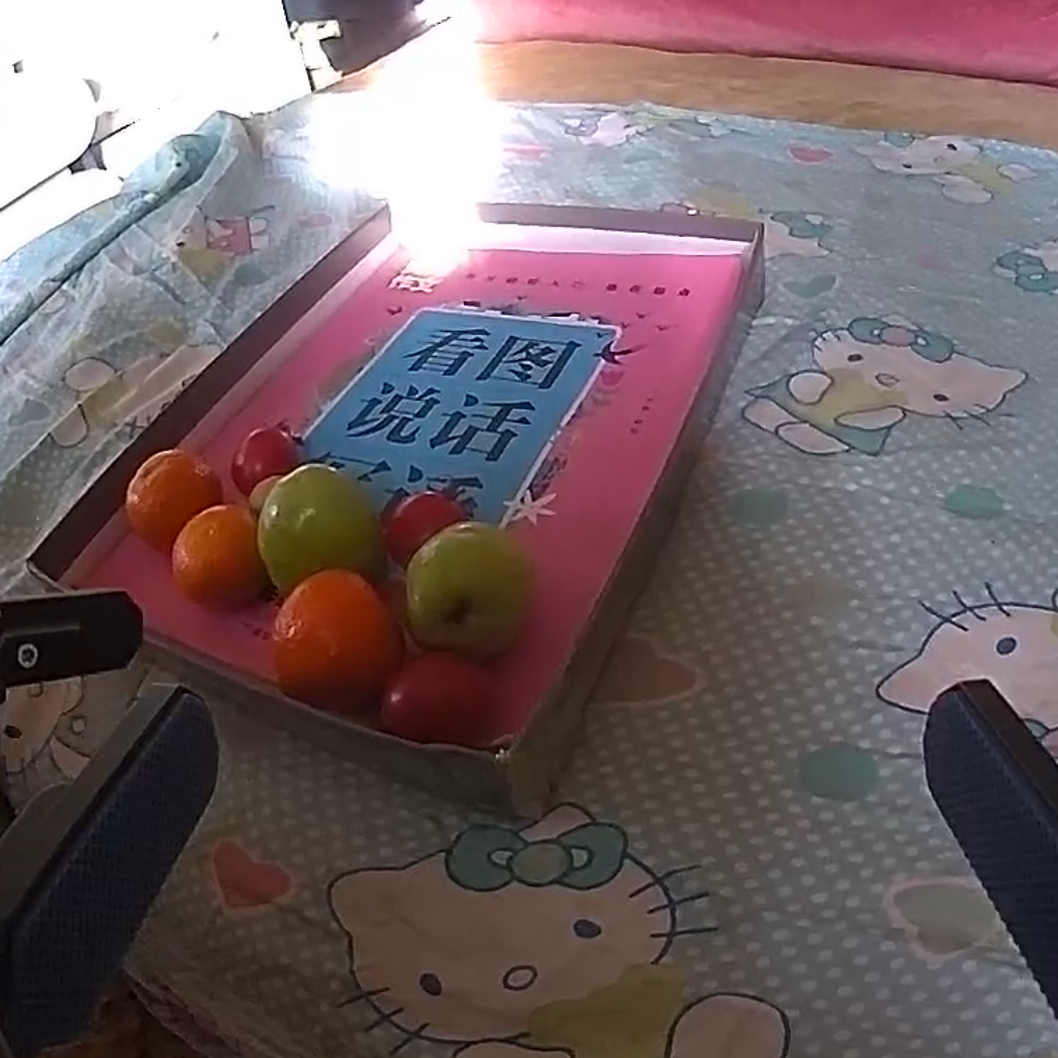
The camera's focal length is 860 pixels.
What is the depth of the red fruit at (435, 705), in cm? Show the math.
Physical size ≈ 2.6 cm
Edges: (430, 744), (444, 653)
Size in pixels = √((444 − 430)² + (744 − 653)²) = 92 px
Distance = focal length × physical size ÷ size in pixels = 860 × 2.6 ÷ 92 = 24.3 cm
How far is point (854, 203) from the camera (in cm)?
49.9
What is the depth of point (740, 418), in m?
0.355
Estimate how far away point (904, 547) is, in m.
0.290
